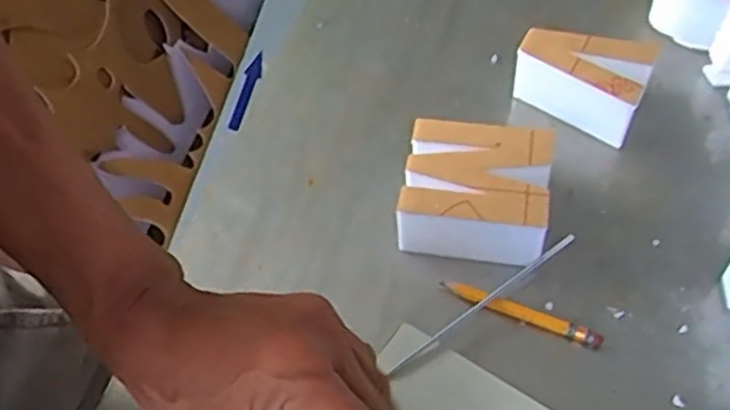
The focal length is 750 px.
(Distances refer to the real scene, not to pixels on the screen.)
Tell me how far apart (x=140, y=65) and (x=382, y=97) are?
1009mm

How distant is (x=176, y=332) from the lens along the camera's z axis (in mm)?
309

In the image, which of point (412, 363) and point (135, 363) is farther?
point (412, 363)

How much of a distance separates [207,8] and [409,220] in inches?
49.80

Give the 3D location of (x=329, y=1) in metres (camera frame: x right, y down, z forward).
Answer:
(-0.029, -0.162, 0.595)

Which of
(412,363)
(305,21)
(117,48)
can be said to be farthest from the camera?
(117,48)

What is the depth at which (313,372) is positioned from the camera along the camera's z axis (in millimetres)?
290

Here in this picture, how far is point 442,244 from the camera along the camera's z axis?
43.6 cm

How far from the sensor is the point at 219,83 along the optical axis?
154.4 cm

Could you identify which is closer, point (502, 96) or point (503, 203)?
point (503, 203)

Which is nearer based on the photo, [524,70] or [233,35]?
[524,70]

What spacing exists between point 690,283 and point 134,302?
309 millimetres

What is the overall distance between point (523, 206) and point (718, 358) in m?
0.13

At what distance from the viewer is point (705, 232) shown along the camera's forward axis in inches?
17.78

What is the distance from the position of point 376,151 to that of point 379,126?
21 mm

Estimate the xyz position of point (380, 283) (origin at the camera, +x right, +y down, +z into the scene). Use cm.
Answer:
(0.9, 4.7, 44.4)

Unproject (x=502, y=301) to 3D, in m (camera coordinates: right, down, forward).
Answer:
(0.077, 0.054, 0.421)

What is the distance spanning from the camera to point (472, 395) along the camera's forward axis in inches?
15.35

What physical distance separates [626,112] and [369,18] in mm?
217

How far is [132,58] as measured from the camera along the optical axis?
1402 mm

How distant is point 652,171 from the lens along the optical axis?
48.9 centimetres

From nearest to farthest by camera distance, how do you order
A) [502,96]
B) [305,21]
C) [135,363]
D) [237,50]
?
[135,363]
[502,96]
[305,21]
[237,50]

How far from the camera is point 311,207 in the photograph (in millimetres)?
478
